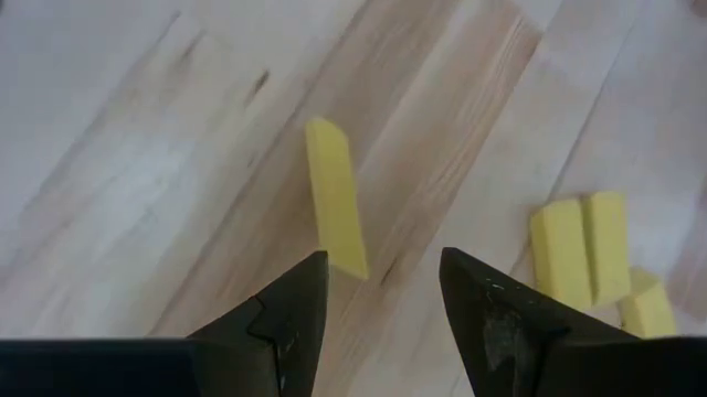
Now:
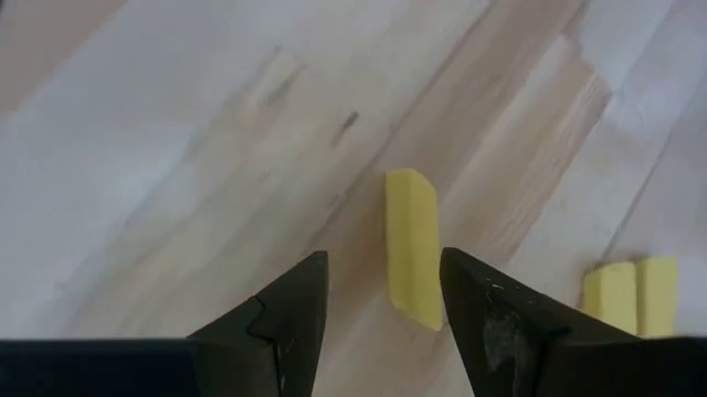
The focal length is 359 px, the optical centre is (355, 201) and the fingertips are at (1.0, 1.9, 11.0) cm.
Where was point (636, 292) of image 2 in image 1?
[584, 228]
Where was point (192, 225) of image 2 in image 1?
[106, 197]
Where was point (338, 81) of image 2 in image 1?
[246, 41]
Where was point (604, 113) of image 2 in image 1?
[535, 54]
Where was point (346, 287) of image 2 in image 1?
[275, 242]
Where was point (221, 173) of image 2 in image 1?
[131, 143]
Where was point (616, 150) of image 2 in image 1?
[552, 91]
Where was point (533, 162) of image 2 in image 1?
[463, 108]
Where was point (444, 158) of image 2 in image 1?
[367, 109]
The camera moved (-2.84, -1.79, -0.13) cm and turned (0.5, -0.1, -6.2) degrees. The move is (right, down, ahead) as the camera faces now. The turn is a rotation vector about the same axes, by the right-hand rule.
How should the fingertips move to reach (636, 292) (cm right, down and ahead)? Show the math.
Match in image 1: (584, 228)
Lens distortion: small
With the camera's turn undone = (584, 228) rotated by (-0.5, 0.1, 6.2) degrees = (581, 256)
Shift in x = 581 − 636 = -55 px
Pixels from centre = 581 − 355 = 226 px
Depth = (focal length × move right − pixels from centre × move ahead) ÷ shift = (359 × (-2.84) − 226 × (-0.13)) ÷ (-55) = (-1019.56 − (-29.38)) ÷ (-55) = -990.18 ÷ (-55) = 18.0 cm
Right of the camera ≈ 14.3 cm
Down from the camera ≈ 4.6 cm
From the fingertips = (right, down, depth) − fingertips = (14.3, 4.6, 18.0) − (1.0, 1.9, 11.0) = (13.3, 2.7, 7.0) cm
Would the fingertips close on that exact spot? no
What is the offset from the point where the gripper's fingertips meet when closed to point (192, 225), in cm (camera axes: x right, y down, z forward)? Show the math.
Match in image 1: (106, 197)
Lens distortion: small
With the camera's turn undone = (106, 197) rotated by (-0.5, 0.1, 6.2) degrees = (109, 173)
Shift in x = 109 − 192 = -83 px
Pixels from centre = 109 − 355 = -246 px
Depth = (focal length × move right − pixels from centre × move ahead) ÷ shift = (359 × (-2.84) − (-246) × (-0.13)) ÷ (-83) = (-1019.56 − 31.98) ÷ (-83) = -1051.54 ÷ (-83) = 12.7 cm
Right of the camera = (x − centre x) × depth ÷ focal length = (192 − 355) × 12.7 ÷ 359 = -5.8 cm
Down from the camera = (y − centre y) × depth ÷ focal length = (225 − 201) × 12.7 ÷ 359 = 0.8 cm
From the fingertips = (right, down, depth) − fingertips = (-5.8, 0.8, 12.7) − (1.0, 1.9, 11.0) = (-6.8, -1.1, 1.7) cm
Would the fingertips close on that exact spot? no
